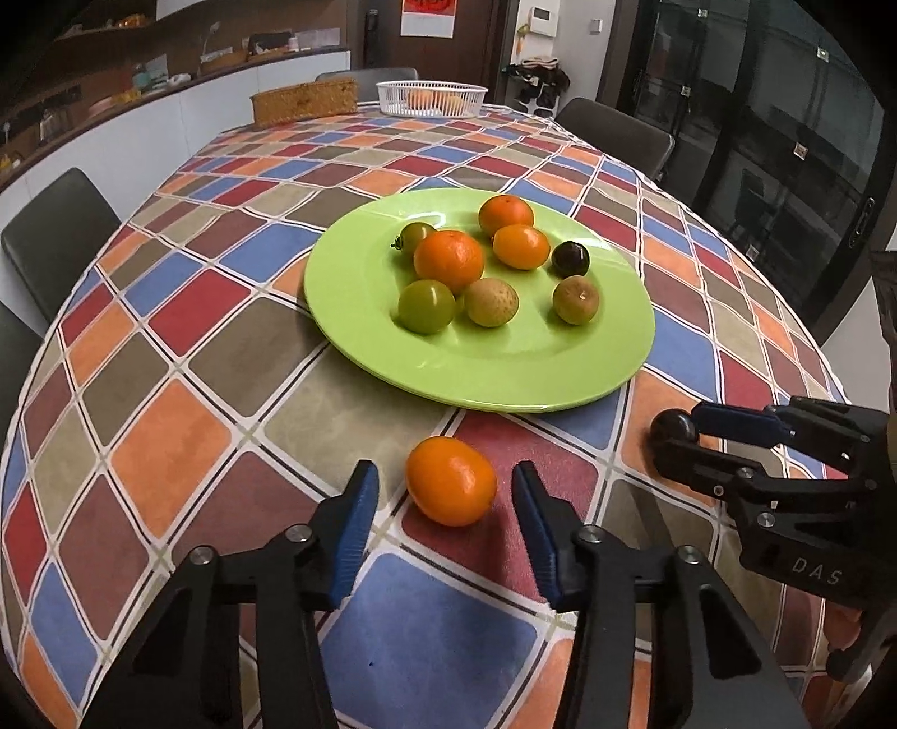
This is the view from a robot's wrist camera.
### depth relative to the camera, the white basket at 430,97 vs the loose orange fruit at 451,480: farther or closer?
farther

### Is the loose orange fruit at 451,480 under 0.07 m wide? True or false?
True.

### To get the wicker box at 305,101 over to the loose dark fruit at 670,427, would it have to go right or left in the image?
right

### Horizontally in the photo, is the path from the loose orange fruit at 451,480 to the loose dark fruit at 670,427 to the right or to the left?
right

